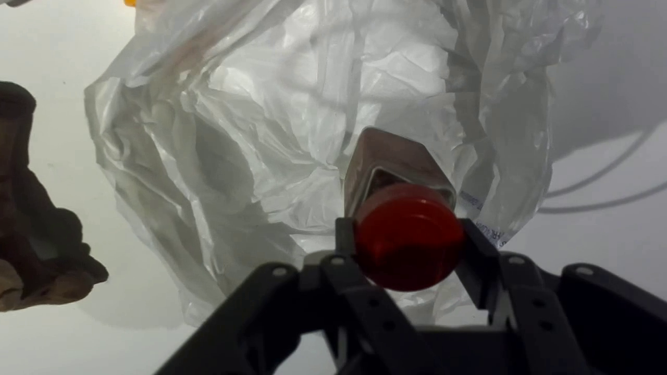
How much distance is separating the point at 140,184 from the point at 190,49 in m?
0.083

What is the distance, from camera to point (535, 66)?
0.764ft

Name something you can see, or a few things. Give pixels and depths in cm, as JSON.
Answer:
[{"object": "cap", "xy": [409, 237], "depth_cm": 14.5}]

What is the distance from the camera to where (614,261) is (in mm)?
383

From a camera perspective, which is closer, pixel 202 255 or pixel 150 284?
pixel 202 255

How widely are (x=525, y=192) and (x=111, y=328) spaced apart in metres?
0.416

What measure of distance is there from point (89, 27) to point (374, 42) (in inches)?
7.65

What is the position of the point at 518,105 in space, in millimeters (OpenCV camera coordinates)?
(119, -54, 249)

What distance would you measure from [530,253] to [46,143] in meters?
0.434

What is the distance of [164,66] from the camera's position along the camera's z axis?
21.4 cm

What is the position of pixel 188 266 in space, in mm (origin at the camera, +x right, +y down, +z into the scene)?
(-90, 47, 235)

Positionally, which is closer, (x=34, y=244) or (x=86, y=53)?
(x=86, y=53)

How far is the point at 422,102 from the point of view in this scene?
285 millimetres

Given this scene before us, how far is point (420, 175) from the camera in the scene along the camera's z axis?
17.5cm

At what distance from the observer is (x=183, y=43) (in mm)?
196

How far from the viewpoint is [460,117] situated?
284 mm

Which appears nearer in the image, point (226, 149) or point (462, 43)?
point (462, 43)

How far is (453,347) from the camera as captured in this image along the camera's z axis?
0.090m
